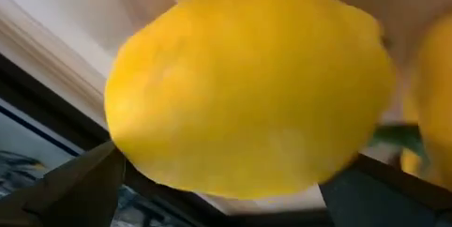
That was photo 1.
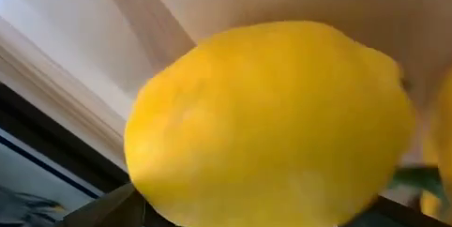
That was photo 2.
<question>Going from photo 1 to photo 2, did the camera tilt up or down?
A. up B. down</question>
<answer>A</answer>
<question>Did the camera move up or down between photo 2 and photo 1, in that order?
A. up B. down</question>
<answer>B</answer>
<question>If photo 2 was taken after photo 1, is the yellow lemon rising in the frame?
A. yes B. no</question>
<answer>B</answer>
